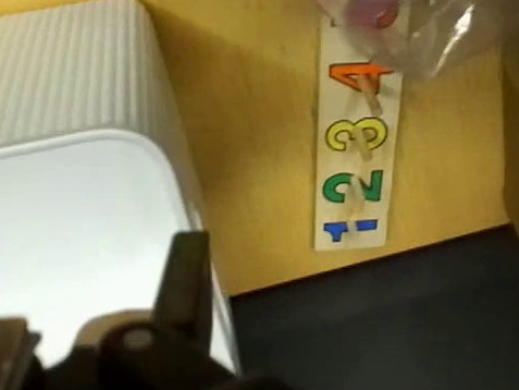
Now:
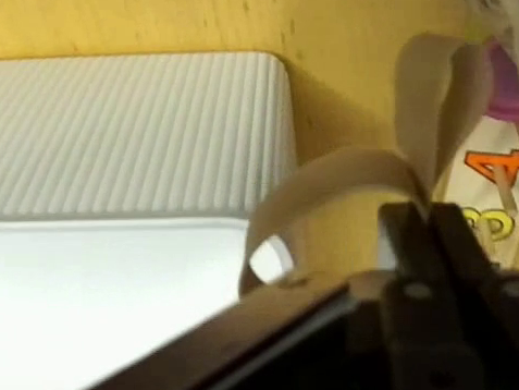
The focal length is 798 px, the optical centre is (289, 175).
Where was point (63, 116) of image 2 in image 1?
out of view
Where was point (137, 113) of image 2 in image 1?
[4, 62]
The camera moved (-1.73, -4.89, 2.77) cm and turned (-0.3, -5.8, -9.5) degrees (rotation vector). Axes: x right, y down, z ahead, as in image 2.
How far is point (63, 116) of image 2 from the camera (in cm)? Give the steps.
In image 1: out of view, so can't triangulate
Estimated depth ≈ 39.4 cm
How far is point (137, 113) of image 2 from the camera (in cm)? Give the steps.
In image 1: (4, 62)
Lens distortion: small
Corrected for the turn = (4, 62) rotated by (0.3, 5.8, 9.5) degrees = (114, 23)
Shift in y = 23 - 113 = -90 px
Pixels from centre = 23 - 175 = -152 px
Depth = (focal length * move down - pixels from centre * move ahead) / shift = (798 * (-4.89) - (-152) * 2.77) / (-90) = (-3902.22 - (-421.04)) / (-90) = -3481.18 / (-90) = 38.7 cm
